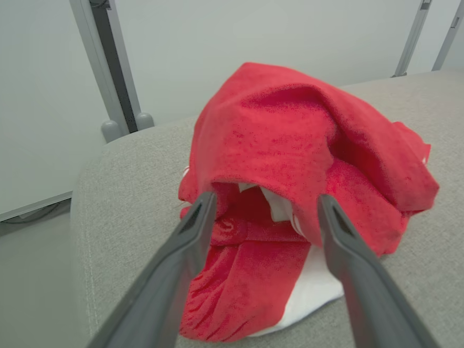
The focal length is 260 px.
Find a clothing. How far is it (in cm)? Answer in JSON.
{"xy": [294, 142], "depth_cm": 11.9}
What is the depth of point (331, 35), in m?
0.815
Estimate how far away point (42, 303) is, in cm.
51.3
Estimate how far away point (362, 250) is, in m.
0.076
